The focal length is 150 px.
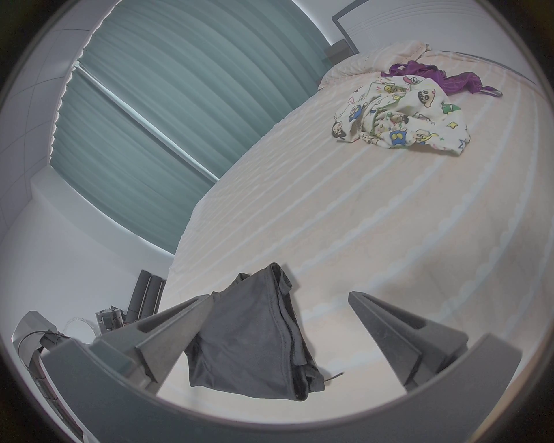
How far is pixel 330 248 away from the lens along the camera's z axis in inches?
9.05

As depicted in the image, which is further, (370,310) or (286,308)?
(286,308)

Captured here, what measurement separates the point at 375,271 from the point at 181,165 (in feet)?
5.853

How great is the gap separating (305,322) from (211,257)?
0.412 m

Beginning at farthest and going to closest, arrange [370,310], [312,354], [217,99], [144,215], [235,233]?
[144,215] → [217,99] → [235,233] → [312,354] → [370,310]

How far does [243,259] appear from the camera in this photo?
366 mm

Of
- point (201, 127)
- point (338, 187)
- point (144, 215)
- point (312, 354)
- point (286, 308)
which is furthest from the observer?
point (144, 215)

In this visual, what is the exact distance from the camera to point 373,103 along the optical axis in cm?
24.2

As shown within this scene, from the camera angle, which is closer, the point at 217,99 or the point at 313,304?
the point at 313,304

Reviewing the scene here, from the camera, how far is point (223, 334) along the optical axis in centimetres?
23.4

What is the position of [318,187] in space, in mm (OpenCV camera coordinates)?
(95, -77, 326)

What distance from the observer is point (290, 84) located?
1.084 meters

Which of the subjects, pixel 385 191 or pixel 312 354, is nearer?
pixel 312 354

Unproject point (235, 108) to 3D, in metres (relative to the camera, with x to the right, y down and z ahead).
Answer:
(-0.379, -1.036, 1.139)

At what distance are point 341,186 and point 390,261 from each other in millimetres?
175

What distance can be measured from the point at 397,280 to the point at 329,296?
9.2cm

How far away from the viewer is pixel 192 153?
131.6cm

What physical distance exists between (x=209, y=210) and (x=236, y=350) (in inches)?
31.44

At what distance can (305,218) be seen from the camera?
30.3 centimetres

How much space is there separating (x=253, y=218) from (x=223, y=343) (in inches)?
12.79

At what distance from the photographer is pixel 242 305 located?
0.242 metres

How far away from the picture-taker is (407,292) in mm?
127

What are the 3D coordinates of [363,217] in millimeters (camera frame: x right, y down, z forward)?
(137, -7, 218)
